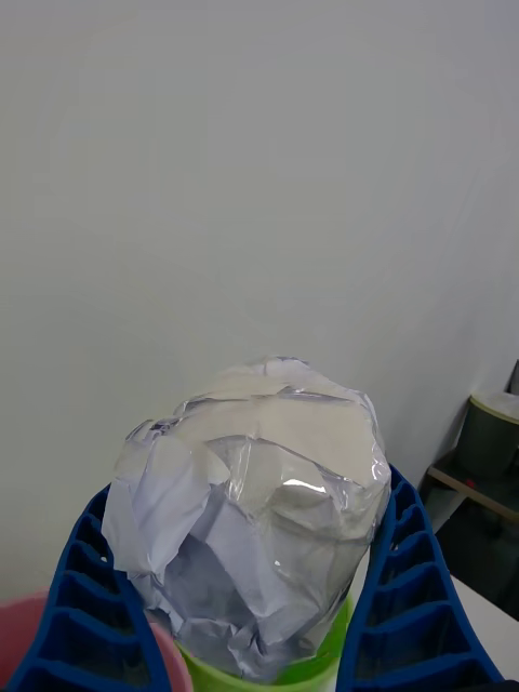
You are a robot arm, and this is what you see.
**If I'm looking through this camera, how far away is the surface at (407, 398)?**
Seen from the camera, the surface at (407, 398) lies at a depth of 906 mm.

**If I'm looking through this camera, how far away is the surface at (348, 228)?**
Seen from the camera, the surface at (348, 228) lies at a depth of 529 mm.

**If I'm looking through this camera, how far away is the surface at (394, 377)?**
Seen from the camera, the surface at (394, 377) lies at a depth of 811 mm.

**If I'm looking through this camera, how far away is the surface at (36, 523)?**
Seen from the camera, the surface at (36, 523) lies at a depth of 358 mm.

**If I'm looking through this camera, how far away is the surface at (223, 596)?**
Seen from the camera, the surface at (223, 596) lies at a depth of 91 mm.

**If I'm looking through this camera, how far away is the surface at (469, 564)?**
Seen from the camera, the surface at (469, 564) lies at a depth of 1529 mm.

